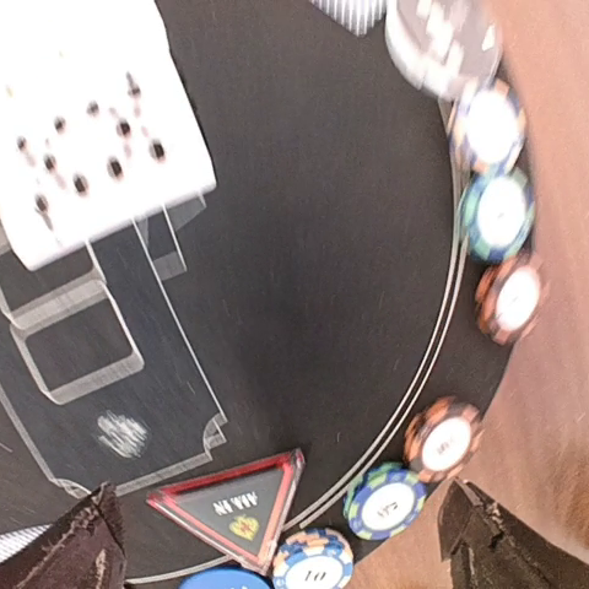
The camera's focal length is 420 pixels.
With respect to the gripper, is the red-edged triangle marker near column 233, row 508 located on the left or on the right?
Left
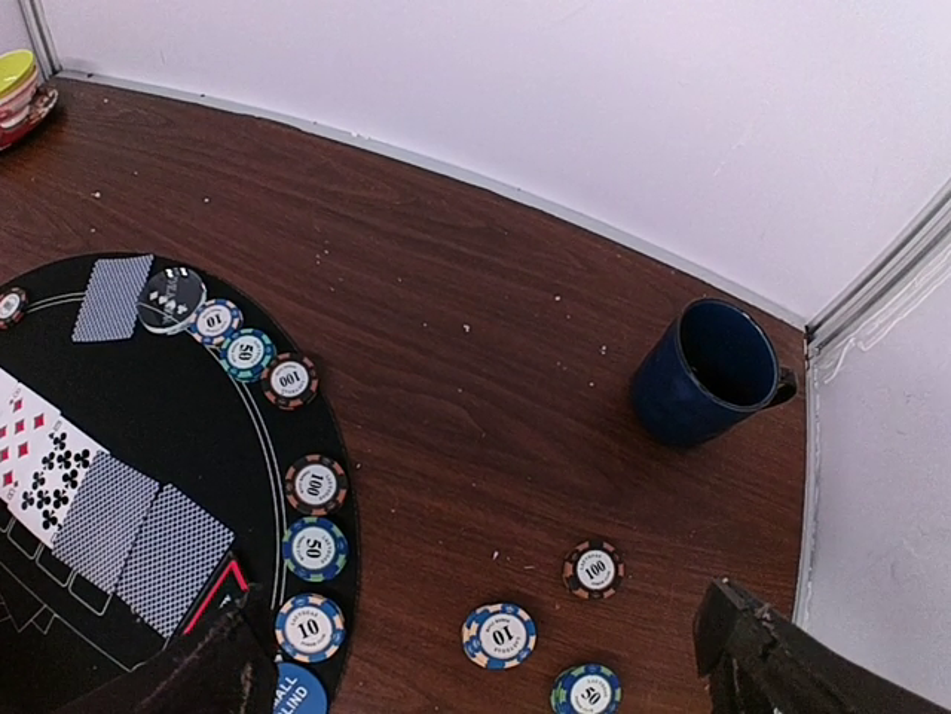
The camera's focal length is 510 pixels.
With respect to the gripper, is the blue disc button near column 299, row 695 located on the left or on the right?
Left
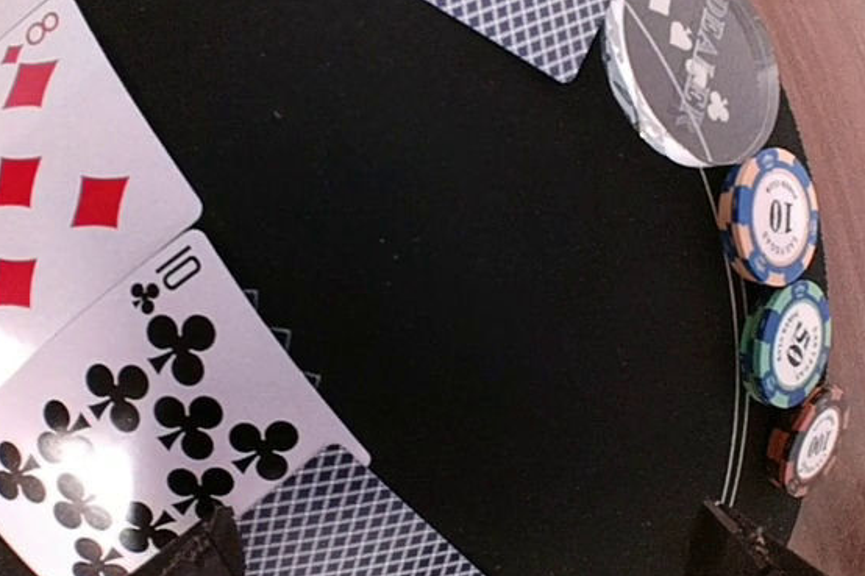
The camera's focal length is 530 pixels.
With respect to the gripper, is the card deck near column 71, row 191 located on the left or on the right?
Left
